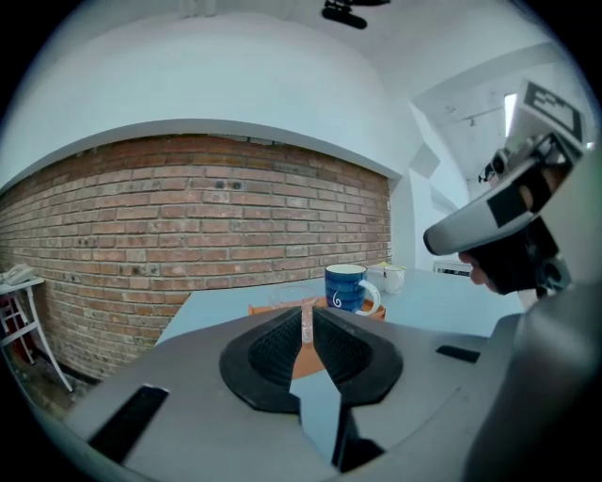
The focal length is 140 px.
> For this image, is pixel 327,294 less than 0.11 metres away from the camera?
no
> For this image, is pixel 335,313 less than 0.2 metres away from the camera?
yes
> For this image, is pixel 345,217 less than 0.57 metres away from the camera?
no
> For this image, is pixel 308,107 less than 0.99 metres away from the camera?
yes
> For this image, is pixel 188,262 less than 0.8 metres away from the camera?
yes
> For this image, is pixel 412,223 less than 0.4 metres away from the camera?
no
